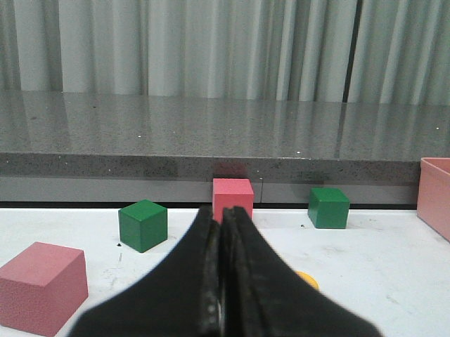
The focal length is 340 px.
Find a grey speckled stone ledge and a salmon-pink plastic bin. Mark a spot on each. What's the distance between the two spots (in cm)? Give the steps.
Grey speckled stone ledge: at (74, 136), depth ~ 64.4 cm
Salmon-pink plastic bin: at (433, 201), depth ~ 54.8 cm
Difference across the image ~ 61.8 cm
Depth difference = 64.4 - 54.8 = 9.6 cm
Distance = sqrt(difference across the image**2 + depth difference**2) = sqrt(61.8**2 + 9.6**2) = 62.5 cm
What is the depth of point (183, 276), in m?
0.073
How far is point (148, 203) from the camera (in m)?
0.493
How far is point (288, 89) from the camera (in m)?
1.211
